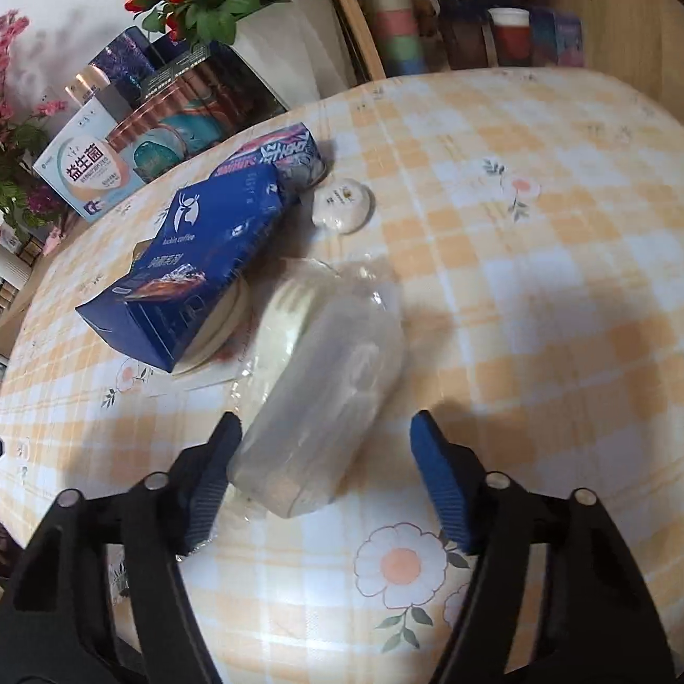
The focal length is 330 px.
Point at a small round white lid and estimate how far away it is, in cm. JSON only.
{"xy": [342, 202], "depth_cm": 20.0}
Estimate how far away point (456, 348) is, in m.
0.143
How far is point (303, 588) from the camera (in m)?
0.113
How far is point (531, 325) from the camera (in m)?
0.134
